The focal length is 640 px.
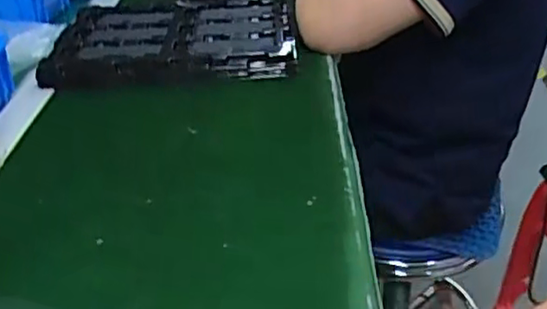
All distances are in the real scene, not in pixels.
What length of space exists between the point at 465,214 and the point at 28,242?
675 mm

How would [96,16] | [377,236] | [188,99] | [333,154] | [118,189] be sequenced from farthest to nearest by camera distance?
[377,236] > [96,16] > [188,99] > [333,154] > [118,189]

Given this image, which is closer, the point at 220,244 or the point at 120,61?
the point at 220,244

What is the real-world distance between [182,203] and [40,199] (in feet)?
0.366

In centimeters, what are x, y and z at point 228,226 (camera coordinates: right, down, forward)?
(-3.2, 5.1, 45.6)

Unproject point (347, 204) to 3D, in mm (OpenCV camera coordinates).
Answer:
(55, 37, 473)

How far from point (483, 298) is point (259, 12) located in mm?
756

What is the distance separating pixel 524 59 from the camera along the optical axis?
82.5 cm

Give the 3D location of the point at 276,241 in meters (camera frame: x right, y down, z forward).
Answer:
(0.002, 0.061, 0.447)

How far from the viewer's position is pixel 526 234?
3.744 ft

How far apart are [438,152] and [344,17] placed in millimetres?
230

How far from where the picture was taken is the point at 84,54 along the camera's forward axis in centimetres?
70.2

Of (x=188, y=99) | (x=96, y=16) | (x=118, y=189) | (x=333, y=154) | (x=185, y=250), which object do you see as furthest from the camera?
(x=96, y=16)

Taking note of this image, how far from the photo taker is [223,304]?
392mm

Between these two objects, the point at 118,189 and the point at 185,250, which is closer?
the point at 185,250

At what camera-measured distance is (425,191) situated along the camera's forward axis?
88.4 cm

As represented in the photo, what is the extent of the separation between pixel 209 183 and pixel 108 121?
14.2cm

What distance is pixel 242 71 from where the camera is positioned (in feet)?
2.195

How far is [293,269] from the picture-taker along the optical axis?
0.420m

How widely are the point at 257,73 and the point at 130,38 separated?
6.73 inches

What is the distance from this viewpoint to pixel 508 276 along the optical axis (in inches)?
47.00

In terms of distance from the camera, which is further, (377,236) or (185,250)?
(377,236)

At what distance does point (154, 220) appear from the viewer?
463 millimetres
